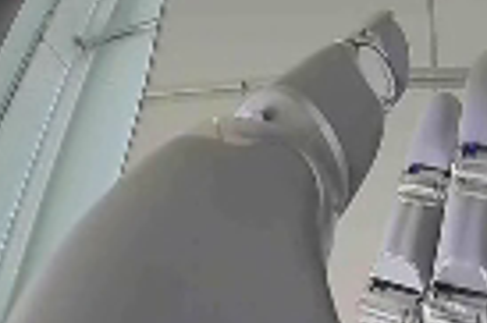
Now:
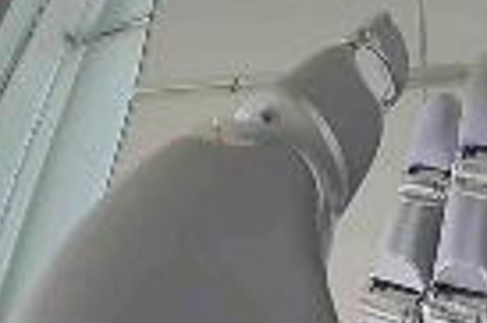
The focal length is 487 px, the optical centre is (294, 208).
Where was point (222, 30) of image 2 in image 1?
[231, 32]
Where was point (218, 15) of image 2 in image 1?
[227, 18]
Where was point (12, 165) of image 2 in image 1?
[22, 169]
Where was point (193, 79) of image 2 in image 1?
[203, 83]
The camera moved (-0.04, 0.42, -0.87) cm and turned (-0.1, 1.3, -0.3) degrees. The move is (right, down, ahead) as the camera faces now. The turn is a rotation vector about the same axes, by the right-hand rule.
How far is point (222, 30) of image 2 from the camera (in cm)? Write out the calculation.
In image 1: (231, 32)
Lens distortion: too large to triangulate
Depth by eye ≈ 144.3 cm
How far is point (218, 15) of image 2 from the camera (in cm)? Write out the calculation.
In image 1: (227, 18)
Lens distortion: too large to triangulate
Depth by eye ≈ 147.1 cm
